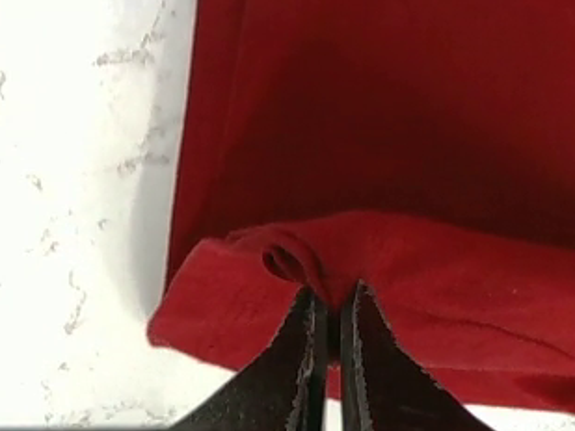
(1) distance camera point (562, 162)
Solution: 23.1cm.
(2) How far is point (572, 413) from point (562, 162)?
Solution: 10.9cm.
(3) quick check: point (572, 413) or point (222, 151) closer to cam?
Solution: Point (222, 151).
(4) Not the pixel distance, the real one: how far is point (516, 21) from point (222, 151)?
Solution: 9.5cm.
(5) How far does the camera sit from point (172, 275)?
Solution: 24.9cm.
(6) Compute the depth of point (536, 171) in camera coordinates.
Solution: 23.3cm.
